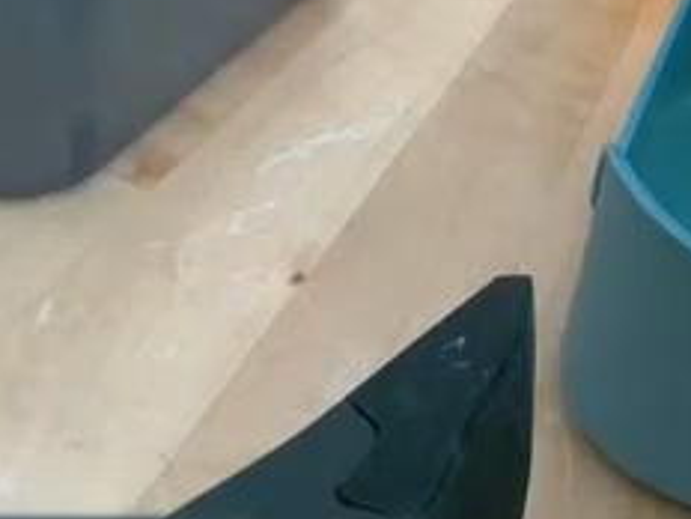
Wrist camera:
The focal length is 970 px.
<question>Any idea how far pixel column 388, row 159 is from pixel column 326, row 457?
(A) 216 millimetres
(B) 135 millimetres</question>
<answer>(A)</answer>
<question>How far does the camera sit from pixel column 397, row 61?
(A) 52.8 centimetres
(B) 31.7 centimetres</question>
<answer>(B)</answer>
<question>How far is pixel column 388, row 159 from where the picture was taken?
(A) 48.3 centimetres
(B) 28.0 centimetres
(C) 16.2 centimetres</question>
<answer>(B)</answer>
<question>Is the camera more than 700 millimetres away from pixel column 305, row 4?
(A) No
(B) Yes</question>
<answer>(A)</answer>
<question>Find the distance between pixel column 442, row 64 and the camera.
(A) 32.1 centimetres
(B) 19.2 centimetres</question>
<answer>(A)</answer>
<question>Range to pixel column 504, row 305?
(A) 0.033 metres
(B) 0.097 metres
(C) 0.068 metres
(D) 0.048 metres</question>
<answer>(B)</answer>
